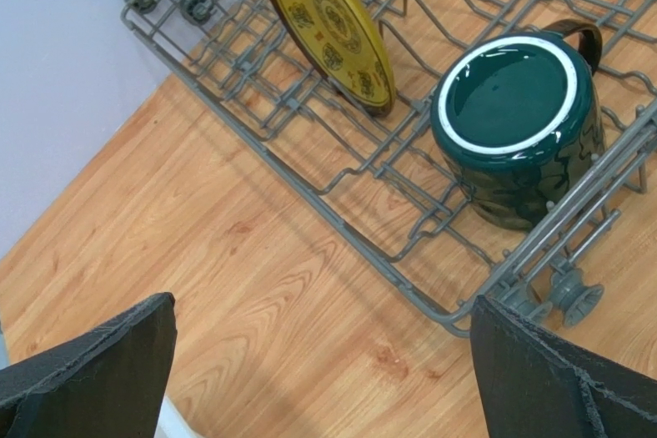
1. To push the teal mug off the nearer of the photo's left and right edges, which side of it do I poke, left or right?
Left.
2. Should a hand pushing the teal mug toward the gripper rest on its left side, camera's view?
No.
